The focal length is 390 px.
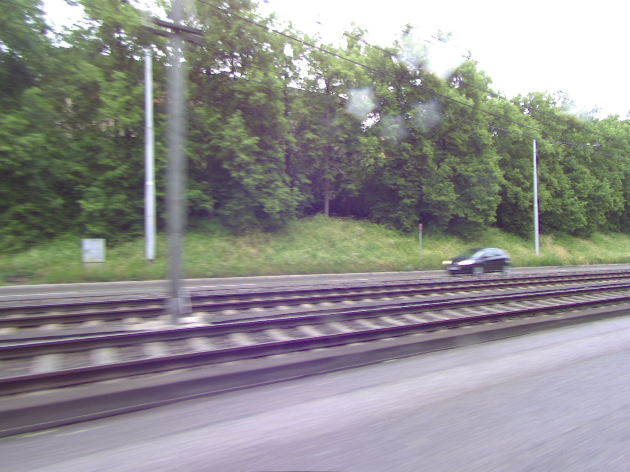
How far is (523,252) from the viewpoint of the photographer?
1319 inches

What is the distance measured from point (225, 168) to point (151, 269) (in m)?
8.95

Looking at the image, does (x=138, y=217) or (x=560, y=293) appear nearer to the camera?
(x=560, y=293)

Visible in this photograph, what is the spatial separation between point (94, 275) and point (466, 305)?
1386cm

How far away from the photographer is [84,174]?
1858 cm

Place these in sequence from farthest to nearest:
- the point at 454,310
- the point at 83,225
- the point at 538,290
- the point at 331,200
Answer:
1. the point at 331,200
2. the point at 83,225
3. the point at 538,290
4. the point at 454,310

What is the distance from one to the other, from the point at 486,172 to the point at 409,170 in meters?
7.71

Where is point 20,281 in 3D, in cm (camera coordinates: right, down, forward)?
(-1123, 167, 1437)

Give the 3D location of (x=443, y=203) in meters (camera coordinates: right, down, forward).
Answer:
(10.10, -2.45, 31.05)

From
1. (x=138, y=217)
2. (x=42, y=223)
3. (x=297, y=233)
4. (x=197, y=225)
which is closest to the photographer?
(x=42, y=223)

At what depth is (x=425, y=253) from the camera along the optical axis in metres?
27.6

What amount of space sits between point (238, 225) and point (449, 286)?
13448 mm

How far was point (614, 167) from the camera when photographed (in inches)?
2125

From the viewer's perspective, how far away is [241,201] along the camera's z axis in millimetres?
22133

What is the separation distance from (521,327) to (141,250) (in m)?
16.3

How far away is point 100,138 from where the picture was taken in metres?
19.0

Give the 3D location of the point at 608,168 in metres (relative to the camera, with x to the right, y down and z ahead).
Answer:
(39.18, -8.64, 53.40)

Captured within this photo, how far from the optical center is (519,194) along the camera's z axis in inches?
1496

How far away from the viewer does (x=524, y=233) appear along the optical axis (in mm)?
39513

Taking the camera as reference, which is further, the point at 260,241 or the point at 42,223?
the point at 260,241

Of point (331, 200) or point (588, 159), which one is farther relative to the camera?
point (588, 159)

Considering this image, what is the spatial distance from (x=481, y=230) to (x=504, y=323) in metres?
31.4

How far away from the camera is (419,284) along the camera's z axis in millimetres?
13966
